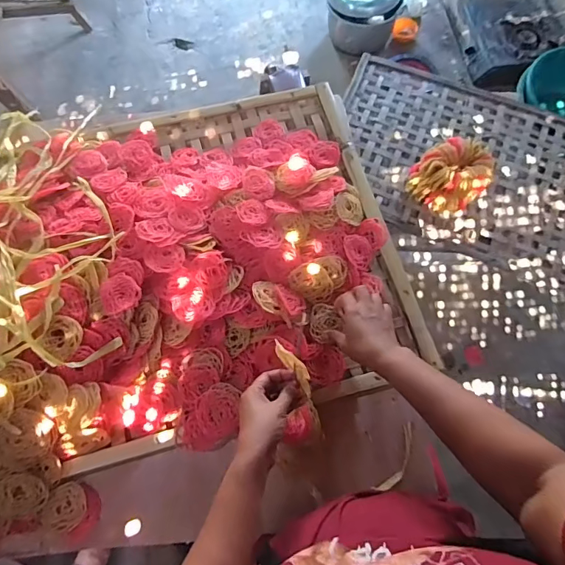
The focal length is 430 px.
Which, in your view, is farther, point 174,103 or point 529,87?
point 174,103

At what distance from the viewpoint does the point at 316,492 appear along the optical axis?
634mm

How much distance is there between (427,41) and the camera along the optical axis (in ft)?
6.622

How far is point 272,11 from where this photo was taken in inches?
81.83

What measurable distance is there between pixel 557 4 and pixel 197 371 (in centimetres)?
238.9

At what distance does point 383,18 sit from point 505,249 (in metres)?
1.096

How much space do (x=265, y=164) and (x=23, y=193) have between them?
43.3 centimetres

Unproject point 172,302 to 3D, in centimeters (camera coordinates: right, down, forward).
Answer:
(-17.3, 3.0, 66.4)

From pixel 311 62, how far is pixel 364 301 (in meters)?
1.728

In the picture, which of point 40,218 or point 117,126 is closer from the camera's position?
point 40,218

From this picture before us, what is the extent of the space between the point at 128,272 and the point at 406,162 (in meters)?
1.009

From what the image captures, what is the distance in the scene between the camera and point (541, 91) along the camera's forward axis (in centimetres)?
178.0

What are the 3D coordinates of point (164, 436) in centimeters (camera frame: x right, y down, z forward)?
(-18.1, 23.3, 64.9)

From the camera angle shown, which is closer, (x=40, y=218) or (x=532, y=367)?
(x=40, y=218)

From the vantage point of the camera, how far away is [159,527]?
632 millimetres

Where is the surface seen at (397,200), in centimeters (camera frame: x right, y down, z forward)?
(35.1, -25.0, 131.5)

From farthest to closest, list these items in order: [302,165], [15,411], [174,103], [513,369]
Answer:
[174,103]
[513,369]
[302,165]
[15,411]

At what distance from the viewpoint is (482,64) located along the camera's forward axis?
1834mm

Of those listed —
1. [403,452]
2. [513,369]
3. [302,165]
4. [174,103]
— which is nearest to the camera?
[403,452]

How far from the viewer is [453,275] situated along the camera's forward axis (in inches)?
61.99

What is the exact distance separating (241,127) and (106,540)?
748 mm

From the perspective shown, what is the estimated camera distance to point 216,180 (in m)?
0.755

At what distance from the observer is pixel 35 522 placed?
0.610 meters
